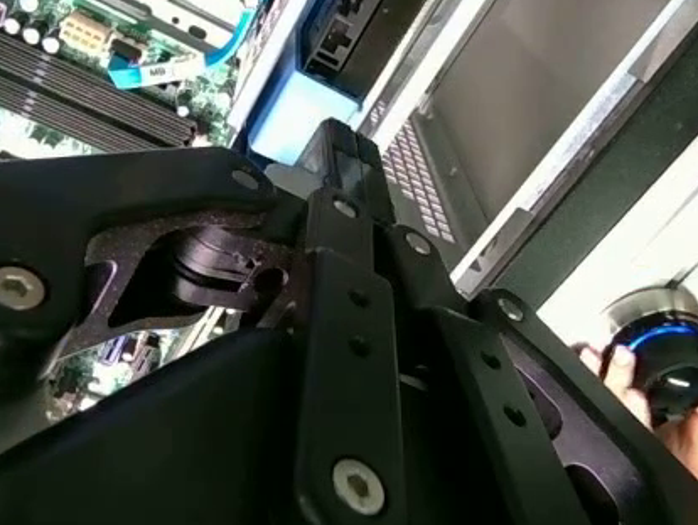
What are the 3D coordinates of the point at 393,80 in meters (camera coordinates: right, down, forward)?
(0.012, -0.050, 0.182)

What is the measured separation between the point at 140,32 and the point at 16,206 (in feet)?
0.803

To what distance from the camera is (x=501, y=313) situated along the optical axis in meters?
0.123

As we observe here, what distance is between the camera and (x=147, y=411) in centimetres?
7.0

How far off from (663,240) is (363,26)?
0.313m

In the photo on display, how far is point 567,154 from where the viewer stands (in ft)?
0.587

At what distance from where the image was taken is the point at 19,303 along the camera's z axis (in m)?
0.068

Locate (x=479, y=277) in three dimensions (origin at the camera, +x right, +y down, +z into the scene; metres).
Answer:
(0.038, 0.004, 0.199)

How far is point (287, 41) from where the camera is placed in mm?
175

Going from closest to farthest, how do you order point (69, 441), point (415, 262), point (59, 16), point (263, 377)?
point (69, 441)
point (263, 377)
point (415, 262)
point (59, 16)

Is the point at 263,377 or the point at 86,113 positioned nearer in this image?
the point at 263,377

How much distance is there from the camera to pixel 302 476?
65 millimetres

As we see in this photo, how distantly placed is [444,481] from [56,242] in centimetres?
5.5

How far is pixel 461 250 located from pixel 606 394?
4.47 inches

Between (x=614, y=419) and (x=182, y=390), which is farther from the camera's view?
(x=614, y=419)

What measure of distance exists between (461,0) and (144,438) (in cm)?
13.9

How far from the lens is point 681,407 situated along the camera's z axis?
426 millimetres

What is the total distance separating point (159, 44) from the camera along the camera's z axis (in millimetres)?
299

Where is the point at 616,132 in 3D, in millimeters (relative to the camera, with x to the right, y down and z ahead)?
(67, -33, 170)

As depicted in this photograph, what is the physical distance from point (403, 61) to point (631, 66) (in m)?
0.057

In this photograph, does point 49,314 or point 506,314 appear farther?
point 506,314

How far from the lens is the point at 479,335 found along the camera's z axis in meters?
0.104

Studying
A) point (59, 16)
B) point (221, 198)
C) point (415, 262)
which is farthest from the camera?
point (59, 16)
